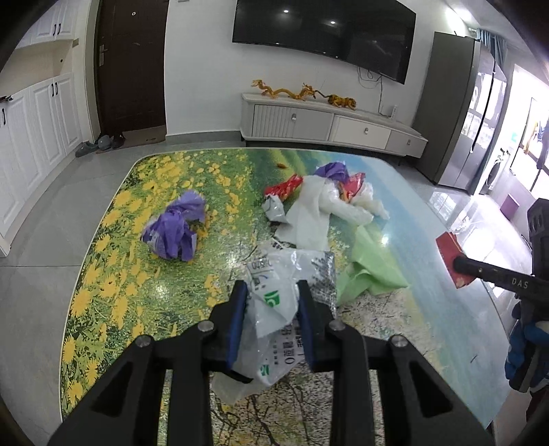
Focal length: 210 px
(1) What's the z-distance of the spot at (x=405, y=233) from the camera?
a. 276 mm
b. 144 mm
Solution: a
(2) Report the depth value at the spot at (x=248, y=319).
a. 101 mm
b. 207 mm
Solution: a
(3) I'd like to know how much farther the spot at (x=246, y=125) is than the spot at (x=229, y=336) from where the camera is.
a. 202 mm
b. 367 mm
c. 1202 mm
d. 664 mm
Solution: c
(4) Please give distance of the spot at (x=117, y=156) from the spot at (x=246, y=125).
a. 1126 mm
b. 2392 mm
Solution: a
